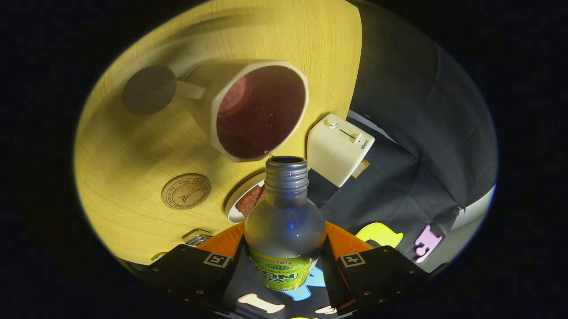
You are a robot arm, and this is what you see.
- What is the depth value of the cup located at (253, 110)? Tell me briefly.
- Roughly 14.7cm.
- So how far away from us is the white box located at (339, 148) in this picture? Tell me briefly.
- Depth: 35.5cm.
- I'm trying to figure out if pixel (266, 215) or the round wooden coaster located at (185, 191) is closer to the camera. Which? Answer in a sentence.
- That's pixel (266, 215).
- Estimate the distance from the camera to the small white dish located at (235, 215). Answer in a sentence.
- The camera is 35.8cm from the small white dish located at (235, 215).
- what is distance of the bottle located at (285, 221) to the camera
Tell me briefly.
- Estimated at 8.9cm.
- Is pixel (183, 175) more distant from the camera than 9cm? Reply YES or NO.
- YES
